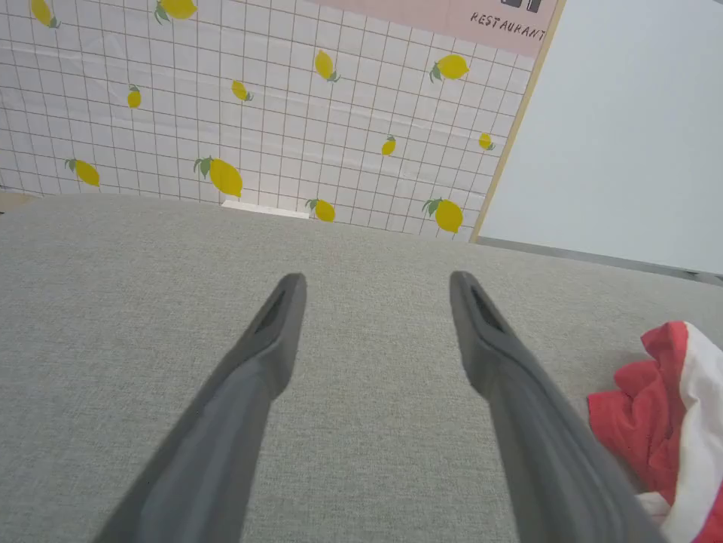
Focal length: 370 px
What is the depth value of pixel (79, 438) in cm?
Answer:
~18.5 cm.
What is the depth value of pixel (392, 268) in cm?
Answer:
~37.5 cm.
What is the depth value of pixel (407, 194) in cm?
Answer:
~94.0 cm.
What is the depth value of pixel (528, 321) in cm?
Answer:
~33.6 cm.
What is the depth value of pixel (19, 333) in cm?
Answer:
~23.1 cm.
What is the depth value of pixel (327, 137) in cm?
Answer:
~85.6 cm.
From where this photo was taken, how far away is pixel (237, 491) in cm?
Answer:
~6.3 cm.
Can you estimate how far pixel (327, 137) is from pixel (19, 333) in cm?
Answer:
~73.6 cm.
